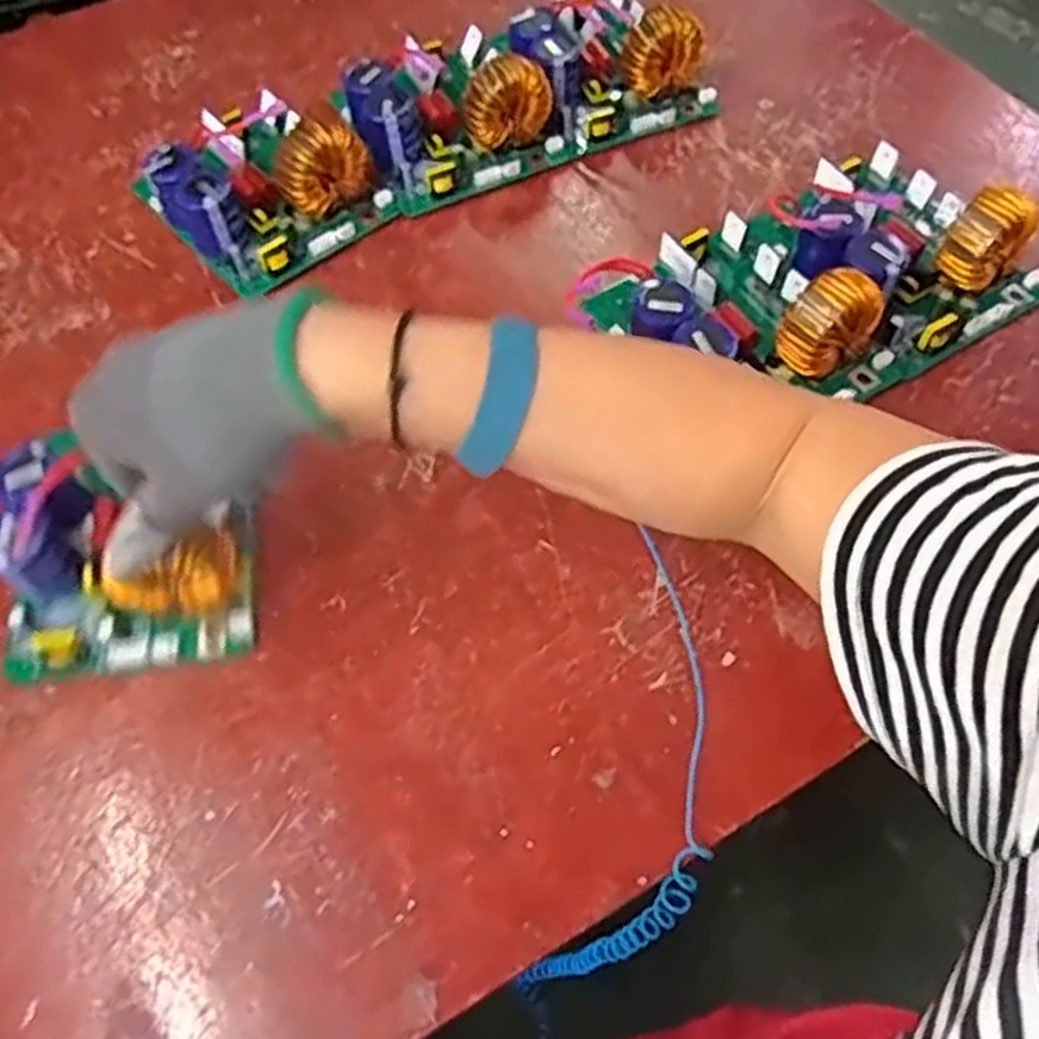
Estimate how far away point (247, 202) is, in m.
0.561
